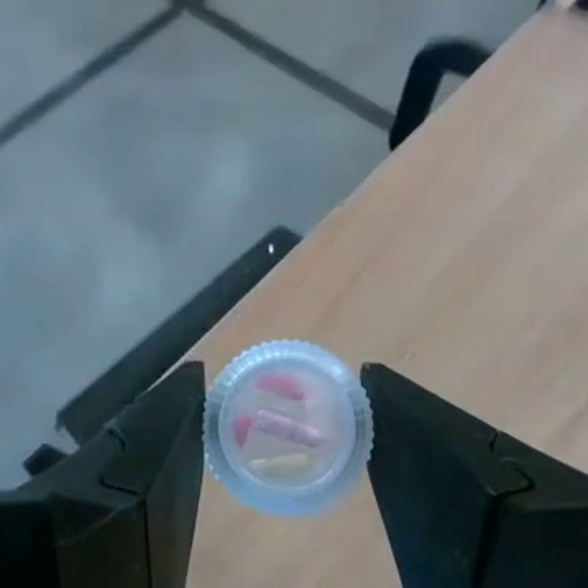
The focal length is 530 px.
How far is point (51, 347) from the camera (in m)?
1.280
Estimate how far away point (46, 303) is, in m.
1.330
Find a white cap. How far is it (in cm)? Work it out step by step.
Position in the image: (289, 408)
Edge pixels: (288, 340), (288, 514)
Size in pixels = 514 - 340 = 174 px
Actual size: about 3.2 cm
Depth = focal length * actual size / size in pixels = 530 * 3.2 / 174 = 9.7 cm
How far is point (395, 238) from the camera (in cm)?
26.2
